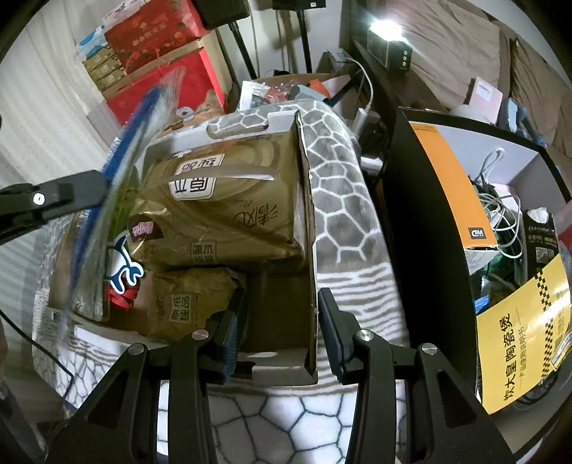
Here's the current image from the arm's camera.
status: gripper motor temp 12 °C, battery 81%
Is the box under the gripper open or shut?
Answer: Open at the top
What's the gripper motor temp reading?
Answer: The gripper motor temp is 12 °C.
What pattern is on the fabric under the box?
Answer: Honeycomb-like shapes and stripes
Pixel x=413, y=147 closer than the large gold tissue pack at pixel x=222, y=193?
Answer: no
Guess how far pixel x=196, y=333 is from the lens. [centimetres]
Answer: 7.7
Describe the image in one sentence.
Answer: A gripper's dark fingers hover over an open box holding shiny packages on a covered surface, with another open container of assorted items to the right.
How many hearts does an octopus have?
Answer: An octopus has three hearts.
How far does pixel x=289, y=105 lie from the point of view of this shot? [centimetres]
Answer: 26.4
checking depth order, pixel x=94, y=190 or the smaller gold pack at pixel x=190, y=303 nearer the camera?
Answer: pixel x=94, y=190
